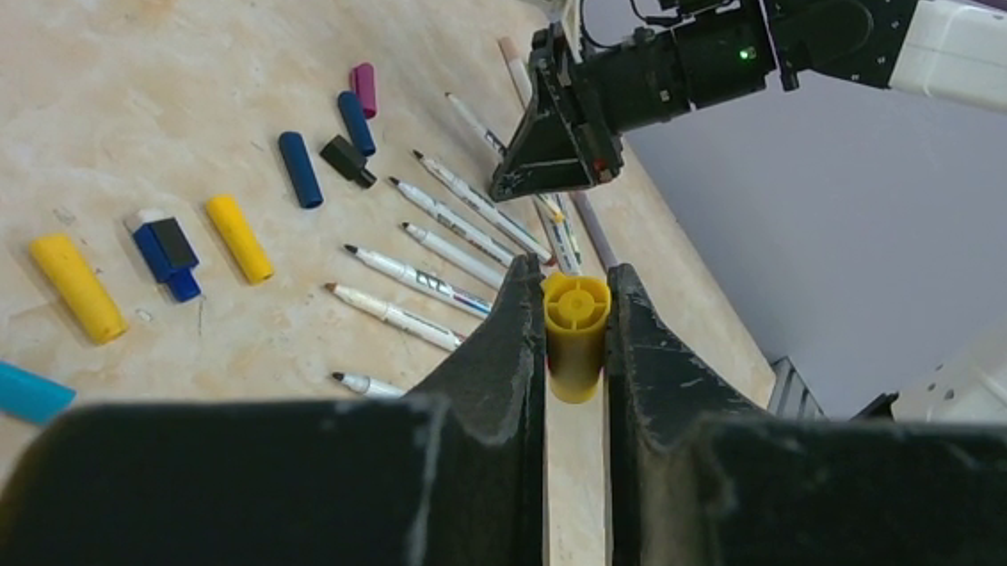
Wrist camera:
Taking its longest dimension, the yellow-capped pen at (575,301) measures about 2.2 cm.
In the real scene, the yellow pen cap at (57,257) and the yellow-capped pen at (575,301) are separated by 21.7 cm, point to point.
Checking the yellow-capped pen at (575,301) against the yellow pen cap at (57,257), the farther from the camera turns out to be the yellow pen cap.
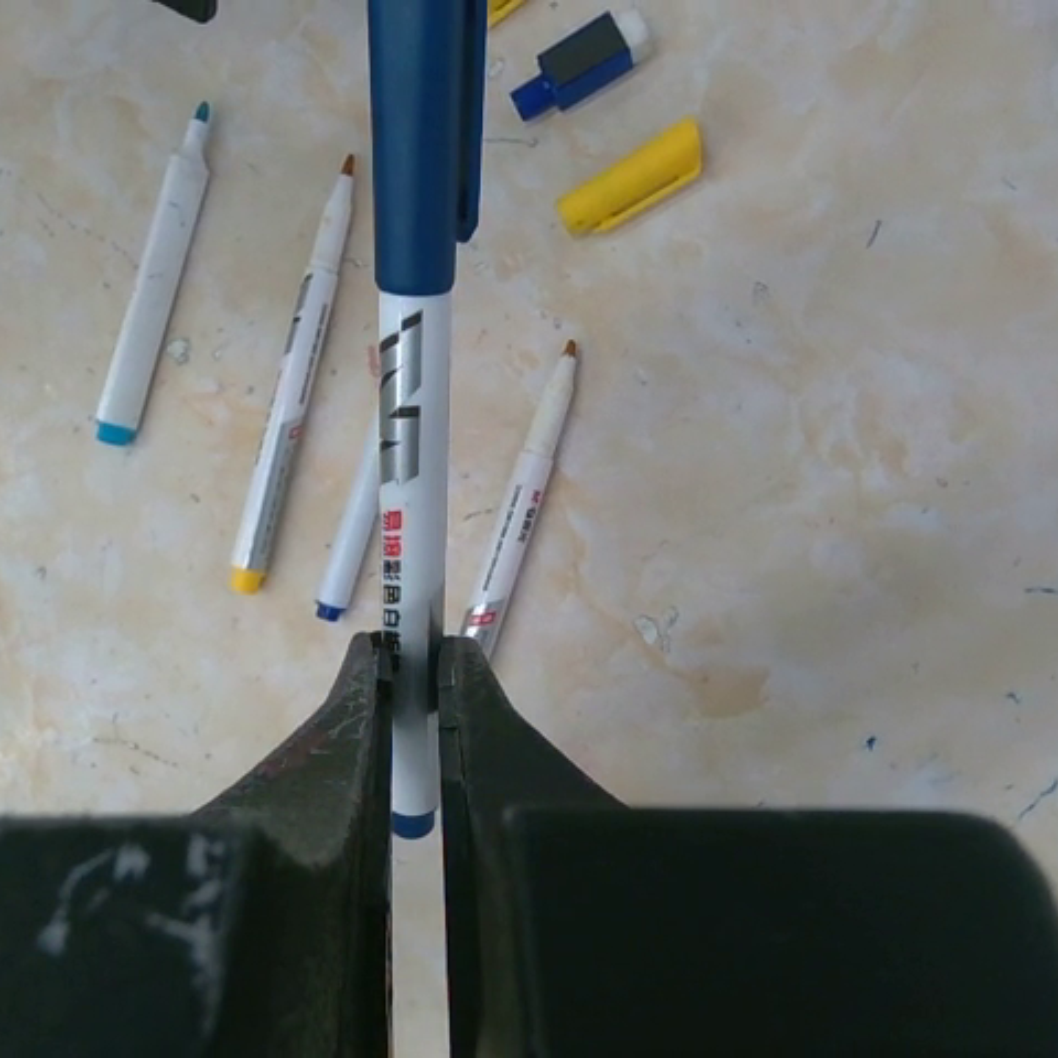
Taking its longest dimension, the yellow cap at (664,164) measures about 4.0 cm.
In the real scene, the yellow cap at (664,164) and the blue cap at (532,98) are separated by 4.3 cm, point to point.
